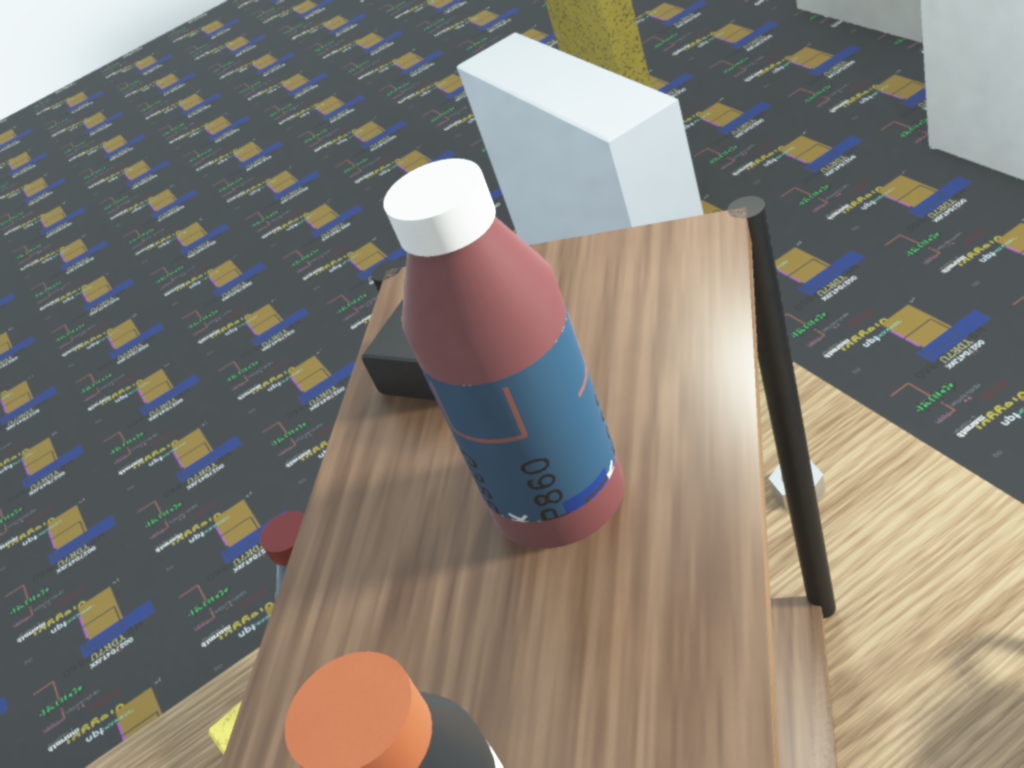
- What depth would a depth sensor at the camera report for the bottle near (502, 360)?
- 32.7 cm from the camera.
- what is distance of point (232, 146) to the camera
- About 352.5 cm from the camera.
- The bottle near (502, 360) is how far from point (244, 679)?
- Straight line: 55.6 cm.
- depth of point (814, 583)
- Somewhere near 66.8 cm.
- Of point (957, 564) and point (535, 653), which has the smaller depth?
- It's point (535, 653).
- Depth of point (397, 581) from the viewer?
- It's roughly 39.5 cm from the lens.
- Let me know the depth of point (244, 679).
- I'd say 79.8 cm.
